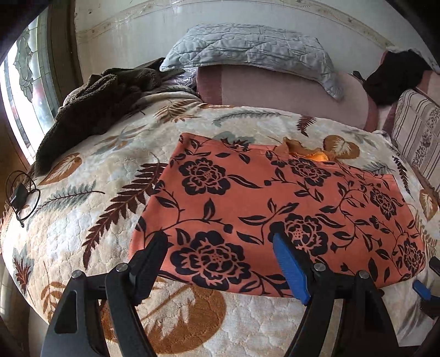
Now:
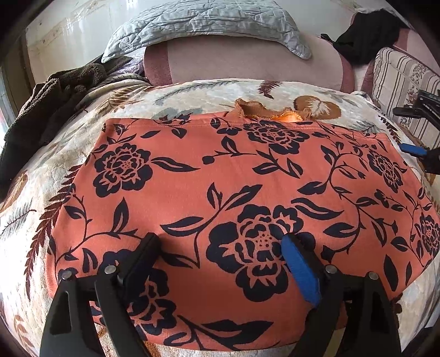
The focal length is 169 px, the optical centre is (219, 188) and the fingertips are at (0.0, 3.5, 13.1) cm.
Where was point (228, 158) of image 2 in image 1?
[279, 184]
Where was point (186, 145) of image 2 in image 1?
[251, 169]
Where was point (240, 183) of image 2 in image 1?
[286, 200]
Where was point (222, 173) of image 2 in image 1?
[276, 193]
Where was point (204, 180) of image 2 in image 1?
[265, 195]
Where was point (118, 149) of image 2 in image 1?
[198, 161]
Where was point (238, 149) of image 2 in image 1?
[285, 178]
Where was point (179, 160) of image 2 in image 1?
[248, 179]
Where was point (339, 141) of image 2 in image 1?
[351, 180]
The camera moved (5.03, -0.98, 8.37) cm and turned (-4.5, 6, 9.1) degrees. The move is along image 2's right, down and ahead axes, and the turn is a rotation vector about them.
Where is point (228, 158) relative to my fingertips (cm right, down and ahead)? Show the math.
Same point in image 1: (279, 184)
Lens distortion: too large to triangulate
Depth by eye ≈ 15.5 cm
Right of the camera = (x − centre x) × depth ÷ focal length = (228 − 219) × 15.5 ÷ 169 = 0.8 cm
Down from the camera = (y − centre y) × depth ÷ focal length = (158 − 188) × 15.5 ÷ 169 = -2.8 cm
Offset = (right, down, depth) − fingertips = (0.8, -2.8, 15.5) − (0.0, 3.5, 13.1) = (0.8, -6.3, 2.4) cm
If I closed now, would that point be between the fingertips? no
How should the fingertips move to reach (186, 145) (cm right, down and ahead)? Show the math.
Same point in image 1: (251, 169)
Lens distortion: small
Corrected for the turn = (251, 169) rotated by (4.5, -6, -9.1) degrees = (229, 152)
Parallax in x = 229 − 186 = 43 px
Pixels from centre = 229 − 219 = 10 px
Depth = (focal length × move right − pixels from centre × move ahead) ÷ parallax = (169 × 5.03 − 10 × 8.37) ÷ 43 = (850.07 − 83.7) ÷ 43 = 766.37 ÷ 43 = 17.8 cm
Right of the camera ≈ -3.6 cm
Down from the camera ≈ -4.7 cm
Offset = (right, down, depth) − fingertips = (-3.6, -4.7, 17.8) − (0.0, 3.5, 13.1) = (-3.6, -8.2, 4.7) cm
If I closed now, would that point be between the fingertips? no
